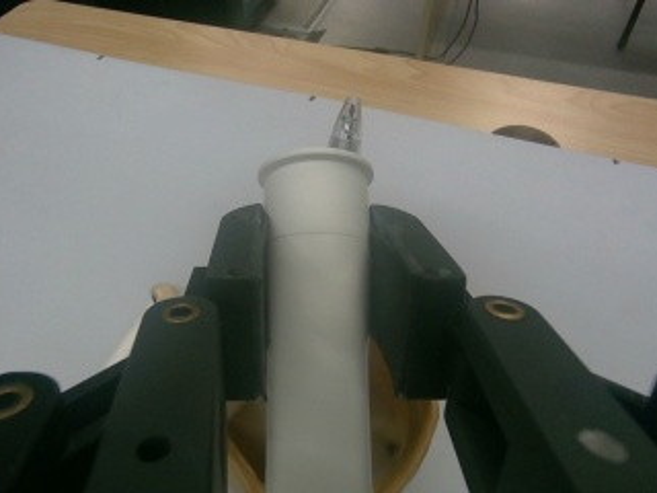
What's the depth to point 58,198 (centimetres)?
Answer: I'd estimate 27.7 centimetres.
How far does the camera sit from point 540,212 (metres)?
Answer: Estimated at 0.270 metres.
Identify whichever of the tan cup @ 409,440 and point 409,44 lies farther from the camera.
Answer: Point 409,44 is the farther one.
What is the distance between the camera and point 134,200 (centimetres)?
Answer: The camera is 27.6 centimetres from point 134,200.
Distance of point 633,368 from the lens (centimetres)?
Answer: Close to 21.6 centimetres.
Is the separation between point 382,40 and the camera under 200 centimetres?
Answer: Yes
